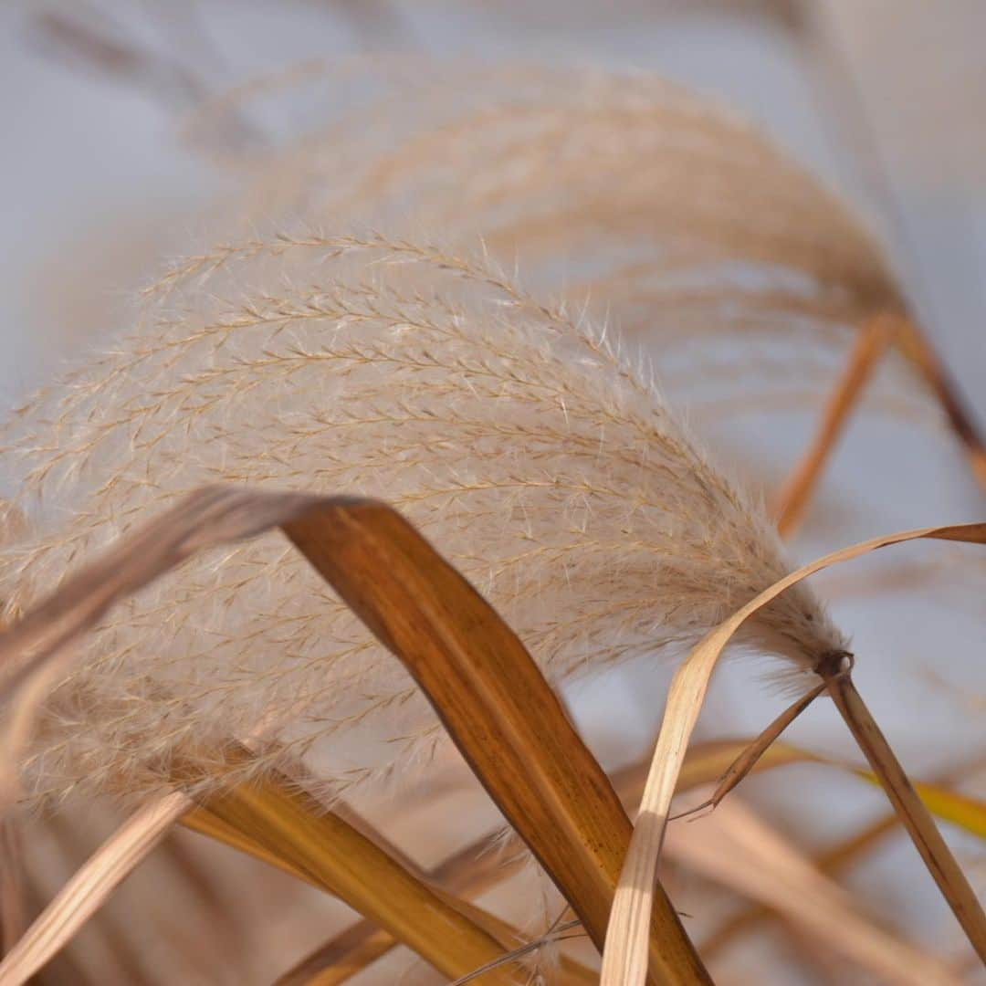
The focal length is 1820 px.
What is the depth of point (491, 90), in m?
0.529
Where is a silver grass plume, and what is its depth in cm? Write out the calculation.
Position in the image: (601, 212)
Edges: (256, 89), (901, 310)
Size in the image = sqrt((901 - 256)^2 + (310 - 89)^2) = 682 px
Real size ≈ 20.0 cm
Depth = focal length * real size / size in the image = 1820 * 20.0 / 682 = 53.4 cm
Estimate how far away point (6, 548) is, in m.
0.305
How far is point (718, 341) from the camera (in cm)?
55.8
